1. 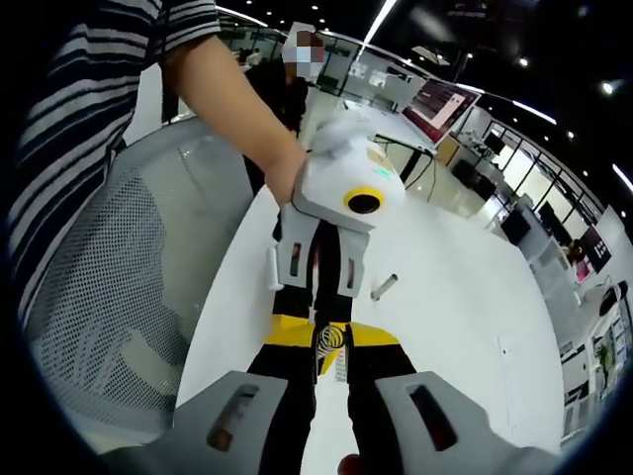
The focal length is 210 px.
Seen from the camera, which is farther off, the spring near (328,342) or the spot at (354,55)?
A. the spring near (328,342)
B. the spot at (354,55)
B.
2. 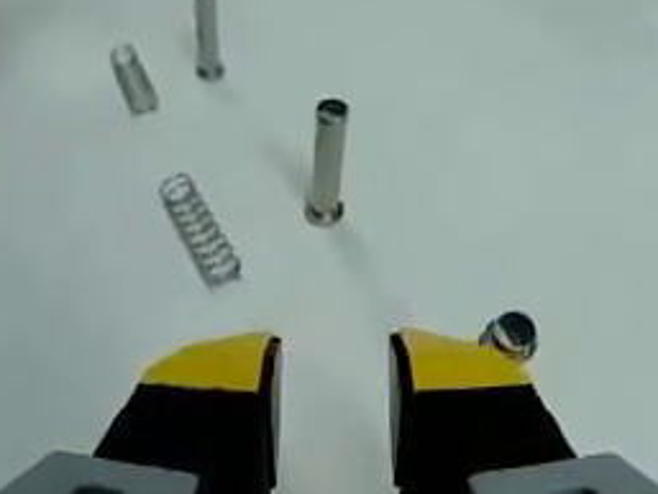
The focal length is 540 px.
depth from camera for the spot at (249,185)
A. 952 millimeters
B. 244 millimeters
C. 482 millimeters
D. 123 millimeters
B.
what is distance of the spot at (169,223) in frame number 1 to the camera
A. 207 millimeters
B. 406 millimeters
A.
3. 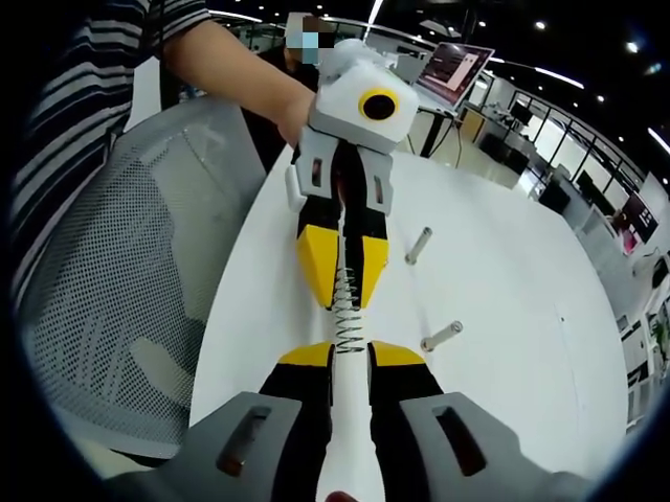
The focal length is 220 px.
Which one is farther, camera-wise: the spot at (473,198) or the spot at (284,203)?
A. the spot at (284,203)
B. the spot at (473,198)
B.
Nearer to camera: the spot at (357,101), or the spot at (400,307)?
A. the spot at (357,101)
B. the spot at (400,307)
A.
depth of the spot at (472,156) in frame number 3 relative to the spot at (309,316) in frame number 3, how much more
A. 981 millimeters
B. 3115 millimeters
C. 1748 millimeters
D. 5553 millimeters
B.
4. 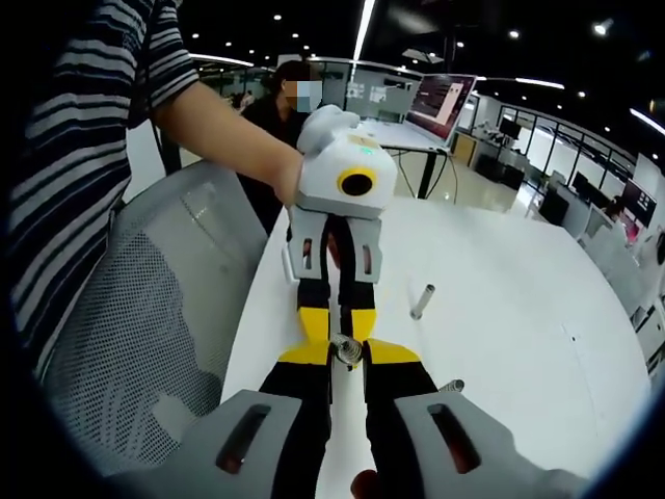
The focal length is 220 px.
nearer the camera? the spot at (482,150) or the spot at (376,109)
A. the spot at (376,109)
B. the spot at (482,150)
B.
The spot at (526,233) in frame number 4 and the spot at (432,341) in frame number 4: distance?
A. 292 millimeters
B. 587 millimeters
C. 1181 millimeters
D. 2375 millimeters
B.
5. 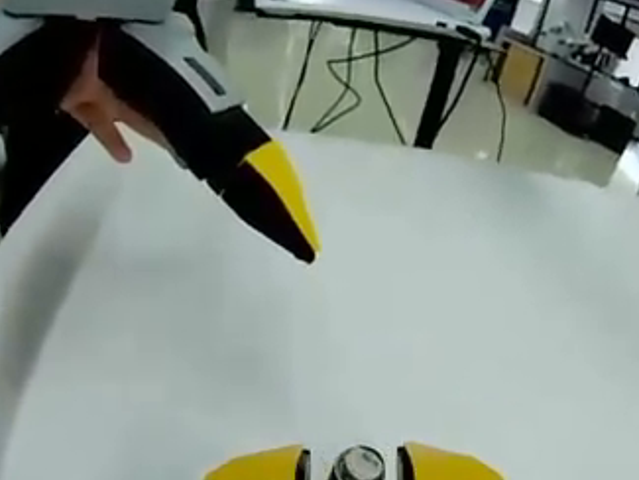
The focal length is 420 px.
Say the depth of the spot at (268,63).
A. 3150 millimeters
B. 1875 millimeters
A.
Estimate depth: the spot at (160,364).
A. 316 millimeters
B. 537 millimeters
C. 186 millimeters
C.
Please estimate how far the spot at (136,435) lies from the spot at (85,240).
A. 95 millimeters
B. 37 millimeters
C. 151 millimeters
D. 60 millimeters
C.
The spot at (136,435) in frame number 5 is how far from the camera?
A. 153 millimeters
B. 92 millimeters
A.
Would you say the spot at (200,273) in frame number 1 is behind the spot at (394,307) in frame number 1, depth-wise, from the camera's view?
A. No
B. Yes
A.
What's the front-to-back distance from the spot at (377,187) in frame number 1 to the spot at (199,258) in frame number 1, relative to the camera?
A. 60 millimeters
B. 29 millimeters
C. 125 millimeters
C.
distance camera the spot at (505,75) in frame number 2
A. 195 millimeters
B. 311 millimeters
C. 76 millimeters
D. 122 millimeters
B.
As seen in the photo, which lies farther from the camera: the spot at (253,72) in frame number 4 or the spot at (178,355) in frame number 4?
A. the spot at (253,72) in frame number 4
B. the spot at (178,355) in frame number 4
A.
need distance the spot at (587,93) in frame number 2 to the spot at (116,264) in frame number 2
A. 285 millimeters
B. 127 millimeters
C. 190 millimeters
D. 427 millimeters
A.
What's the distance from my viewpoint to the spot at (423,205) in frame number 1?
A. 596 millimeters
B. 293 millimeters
A.
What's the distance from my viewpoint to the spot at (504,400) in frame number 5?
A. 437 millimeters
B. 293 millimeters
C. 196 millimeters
C.
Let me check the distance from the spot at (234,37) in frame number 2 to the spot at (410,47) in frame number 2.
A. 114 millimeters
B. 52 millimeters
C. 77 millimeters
A.
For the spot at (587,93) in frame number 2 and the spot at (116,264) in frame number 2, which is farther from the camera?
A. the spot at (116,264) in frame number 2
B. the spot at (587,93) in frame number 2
B.
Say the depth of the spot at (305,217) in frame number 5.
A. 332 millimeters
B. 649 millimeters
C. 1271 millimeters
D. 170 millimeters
D.
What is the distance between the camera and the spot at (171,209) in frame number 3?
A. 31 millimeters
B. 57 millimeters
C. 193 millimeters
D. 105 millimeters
C.
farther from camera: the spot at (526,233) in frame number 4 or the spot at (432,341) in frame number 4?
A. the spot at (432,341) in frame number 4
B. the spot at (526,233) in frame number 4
B.
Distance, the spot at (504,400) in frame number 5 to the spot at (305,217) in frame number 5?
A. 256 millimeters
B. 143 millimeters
B.
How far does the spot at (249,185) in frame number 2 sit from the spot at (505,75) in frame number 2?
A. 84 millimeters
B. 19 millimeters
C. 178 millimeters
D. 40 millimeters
C.
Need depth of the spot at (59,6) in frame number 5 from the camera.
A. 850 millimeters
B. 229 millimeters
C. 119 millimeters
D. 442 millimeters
C.
